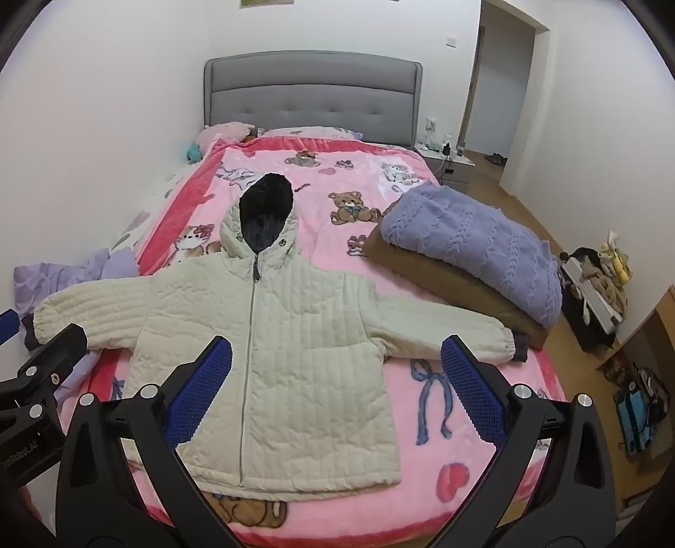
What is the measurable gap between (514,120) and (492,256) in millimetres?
3986

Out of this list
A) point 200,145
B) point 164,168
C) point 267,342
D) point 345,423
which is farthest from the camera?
point 200,145

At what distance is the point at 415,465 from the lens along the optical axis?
348mm

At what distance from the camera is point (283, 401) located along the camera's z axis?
0.405 metres

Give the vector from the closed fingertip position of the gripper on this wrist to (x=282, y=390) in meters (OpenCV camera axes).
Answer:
(-0.095, 0.182, 0.292)

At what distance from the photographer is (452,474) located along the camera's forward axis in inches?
12.93

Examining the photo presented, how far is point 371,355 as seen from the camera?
46.5cm

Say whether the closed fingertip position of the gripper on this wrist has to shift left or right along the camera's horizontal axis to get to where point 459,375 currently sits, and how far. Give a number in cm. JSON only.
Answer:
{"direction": "right", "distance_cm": 5.0}

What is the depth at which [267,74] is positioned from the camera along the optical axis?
137.5 centimetres

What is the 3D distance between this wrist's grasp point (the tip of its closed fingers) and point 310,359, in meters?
0.361

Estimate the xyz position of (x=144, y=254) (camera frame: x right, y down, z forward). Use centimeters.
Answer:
(-61.3, -4.5, 67.2)

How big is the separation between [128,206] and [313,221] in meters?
0.853

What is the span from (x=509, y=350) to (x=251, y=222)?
78.9 centimetres

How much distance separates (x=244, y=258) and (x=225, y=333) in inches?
8.14

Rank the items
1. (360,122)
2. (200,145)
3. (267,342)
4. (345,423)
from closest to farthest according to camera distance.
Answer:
(345,423)
(267,342)
(200,145)
(360,122)

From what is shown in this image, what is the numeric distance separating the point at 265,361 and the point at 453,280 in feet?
1.541

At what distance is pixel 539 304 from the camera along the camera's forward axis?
0.485 meters

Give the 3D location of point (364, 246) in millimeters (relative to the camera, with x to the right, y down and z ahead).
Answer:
(84, -62, 737)

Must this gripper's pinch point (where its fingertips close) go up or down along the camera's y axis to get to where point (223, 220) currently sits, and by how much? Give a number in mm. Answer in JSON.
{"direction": "up", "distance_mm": 168}

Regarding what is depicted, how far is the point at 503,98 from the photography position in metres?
2.570

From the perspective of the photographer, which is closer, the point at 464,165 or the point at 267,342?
the point at 267,342

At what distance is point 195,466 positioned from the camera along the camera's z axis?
0.300 meters

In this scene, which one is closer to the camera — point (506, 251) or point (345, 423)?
point (345, 423)

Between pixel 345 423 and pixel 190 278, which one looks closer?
pixel 345 423

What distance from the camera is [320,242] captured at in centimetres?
77.8

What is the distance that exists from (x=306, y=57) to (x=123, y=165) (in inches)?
52.94

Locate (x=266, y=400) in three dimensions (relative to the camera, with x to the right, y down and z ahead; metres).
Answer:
(-0.121, 0.234, 0.407)
